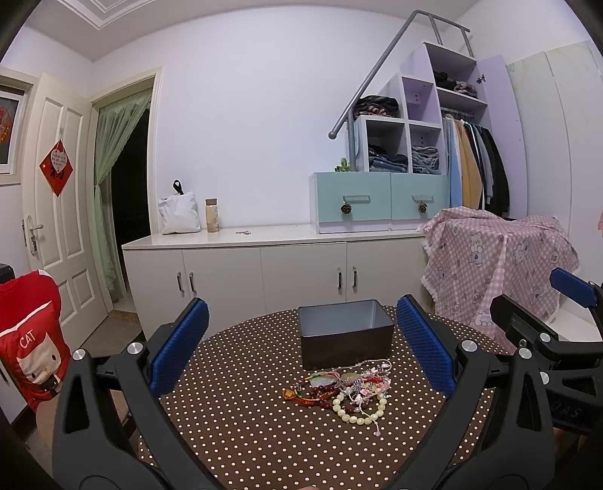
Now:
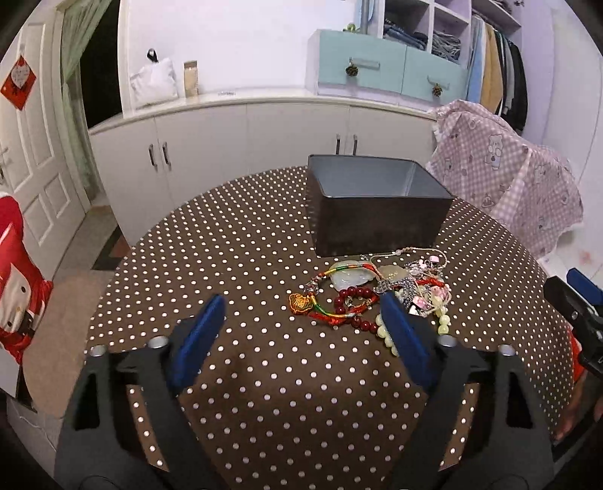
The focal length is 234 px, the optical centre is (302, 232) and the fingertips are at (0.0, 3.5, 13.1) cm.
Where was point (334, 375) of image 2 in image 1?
[305, 430]
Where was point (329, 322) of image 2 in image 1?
[304, 403]
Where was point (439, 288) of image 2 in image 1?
[382, 383]
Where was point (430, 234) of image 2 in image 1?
[387, 349]
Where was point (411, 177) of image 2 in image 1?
[374, 312]
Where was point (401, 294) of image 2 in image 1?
[351, 389]
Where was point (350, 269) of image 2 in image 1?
[321, 376]
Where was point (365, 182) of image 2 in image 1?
[340, 320]
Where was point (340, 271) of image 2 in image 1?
[315, 378]
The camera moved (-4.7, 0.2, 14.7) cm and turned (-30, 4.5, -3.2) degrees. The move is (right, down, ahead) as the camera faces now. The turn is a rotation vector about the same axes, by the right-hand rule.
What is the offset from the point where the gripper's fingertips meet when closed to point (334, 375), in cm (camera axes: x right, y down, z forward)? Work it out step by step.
In image 1: (305, 430)
Lens distortion: too large to triangulate
Depth by eye: about 13.6 cm
Right of the camera: about 2.1 cm
Down from the camera: about 9.6 cm
Offset = (right, down, depth) - fingertips = (2.1, 9.6, 13.6) - (0.0, 3.5, 13.1) = (2.1, 6.1, 0.5) cm
Would the fingertips close on that exact spot? no
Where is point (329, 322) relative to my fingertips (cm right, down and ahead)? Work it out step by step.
In image 1: (304, 403)
Lens distortion: too large to triangulate
Depth by eye: about 15.9 cm
Right of the camera: about 1.9 cm
Down from the camera: about 6.4 cm
Offset = (right, down, depth) - fingertips = (1.9, 6.4, 15.9) - (0.0, 3.5, 13.1) = (1.9, 2.9, 2.8) cm
Would the fingertips close on that exact spot? no
